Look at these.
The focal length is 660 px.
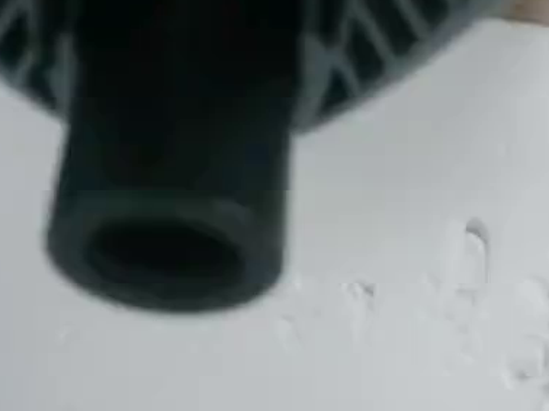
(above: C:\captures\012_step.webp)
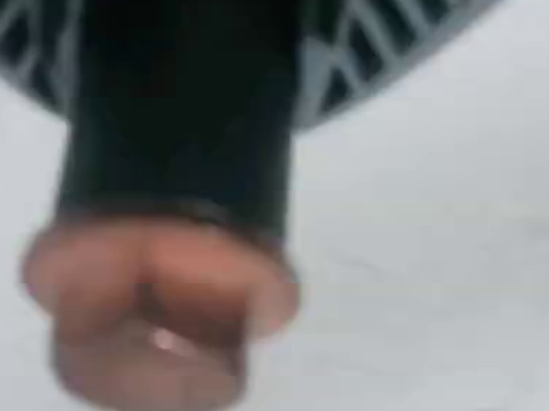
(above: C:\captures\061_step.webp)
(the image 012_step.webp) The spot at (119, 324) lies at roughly 234 mm from the camera.
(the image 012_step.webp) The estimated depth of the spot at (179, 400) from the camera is 238 mm.
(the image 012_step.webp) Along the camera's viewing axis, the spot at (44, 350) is 238 mm out.
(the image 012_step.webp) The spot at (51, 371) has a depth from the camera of 239 mm.
